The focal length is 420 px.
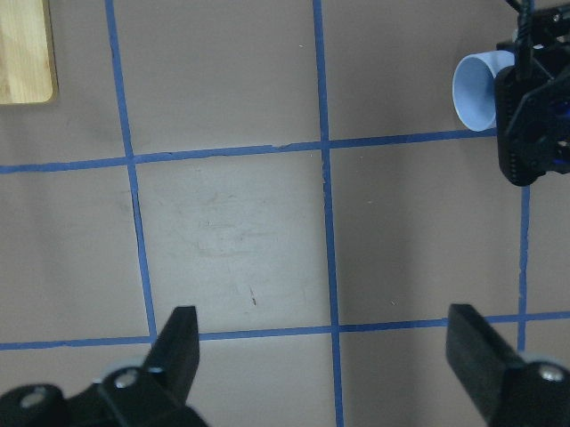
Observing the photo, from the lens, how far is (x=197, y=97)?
1.640 feet

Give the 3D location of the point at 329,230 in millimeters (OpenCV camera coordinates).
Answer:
(47, 24, 524)

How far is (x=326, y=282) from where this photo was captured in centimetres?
53.6

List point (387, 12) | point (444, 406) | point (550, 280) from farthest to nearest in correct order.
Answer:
point (444, 406)
point (550, 280)
point (387, 12)

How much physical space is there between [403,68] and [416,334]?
13.20 inches

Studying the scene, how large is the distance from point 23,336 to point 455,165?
0.606 m

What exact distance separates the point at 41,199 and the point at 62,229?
0.046m

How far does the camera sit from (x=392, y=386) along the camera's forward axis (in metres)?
0.559

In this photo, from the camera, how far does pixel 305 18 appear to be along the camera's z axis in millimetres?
481

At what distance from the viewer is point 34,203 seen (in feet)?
1.728

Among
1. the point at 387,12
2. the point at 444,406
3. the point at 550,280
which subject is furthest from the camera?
the point at 444,406

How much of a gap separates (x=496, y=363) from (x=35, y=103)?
56.0 cm

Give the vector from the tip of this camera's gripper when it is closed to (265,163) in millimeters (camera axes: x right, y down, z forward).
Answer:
(-44, -99, 352)

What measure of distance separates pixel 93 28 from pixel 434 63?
15.84 inches

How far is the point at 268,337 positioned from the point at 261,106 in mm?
298

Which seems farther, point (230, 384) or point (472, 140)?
point (230, 384)

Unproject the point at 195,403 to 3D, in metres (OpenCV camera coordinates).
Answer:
(-0.133, 0.263, 0.570)

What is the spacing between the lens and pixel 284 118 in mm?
502

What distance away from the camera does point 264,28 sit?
48.4 cm

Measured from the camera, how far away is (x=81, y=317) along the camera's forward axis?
0.552 metres

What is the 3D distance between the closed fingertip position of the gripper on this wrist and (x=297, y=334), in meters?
0.408

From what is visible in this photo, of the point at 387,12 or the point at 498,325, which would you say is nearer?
the point at 387,12

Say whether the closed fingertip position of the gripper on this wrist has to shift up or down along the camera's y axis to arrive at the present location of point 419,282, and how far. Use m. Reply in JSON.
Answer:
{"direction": "down", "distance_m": 0.052}

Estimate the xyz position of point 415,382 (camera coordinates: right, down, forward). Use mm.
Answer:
(165, 228, 557)

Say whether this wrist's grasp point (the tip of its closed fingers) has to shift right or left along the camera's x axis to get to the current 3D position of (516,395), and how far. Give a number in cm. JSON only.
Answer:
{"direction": "right", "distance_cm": 3.8}

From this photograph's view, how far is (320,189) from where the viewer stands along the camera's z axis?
1.691 feet

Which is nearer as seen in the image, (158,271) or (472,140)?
(472,140)
